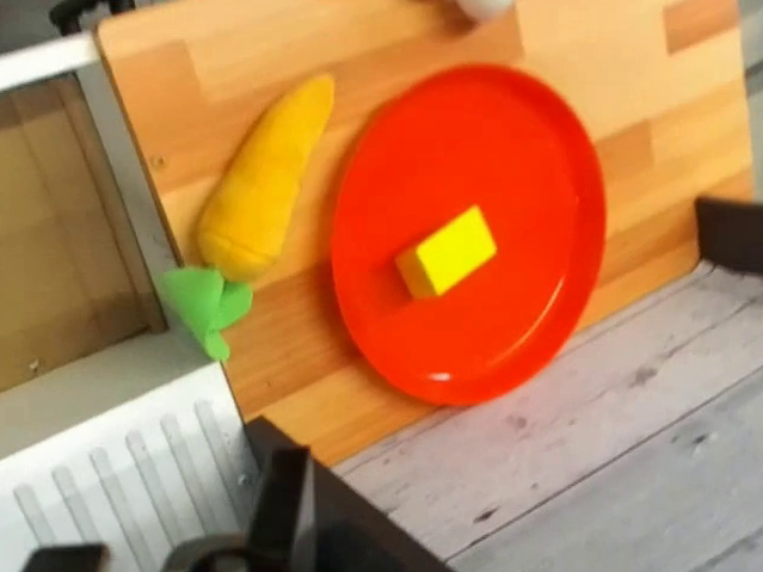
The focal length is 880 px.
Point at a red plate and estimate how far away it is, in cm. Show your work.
Pixel: (530, 152)
Opposite edges: (466, 65), (466, 405)
Size in pixels = 405 - 65 = 340 px
Physical size ≈ 18.1 cm
Distance = focal length × physical size / size in pixels = 880 × 18.1 / 340 = 46.8 cm
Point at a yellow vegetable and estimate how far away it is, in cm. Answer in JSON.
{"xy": [264, 186], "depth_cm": 39.7}
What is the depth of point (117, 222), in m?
0.482
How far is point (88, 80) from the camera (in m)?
0.387
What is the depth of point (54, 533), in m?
0.417
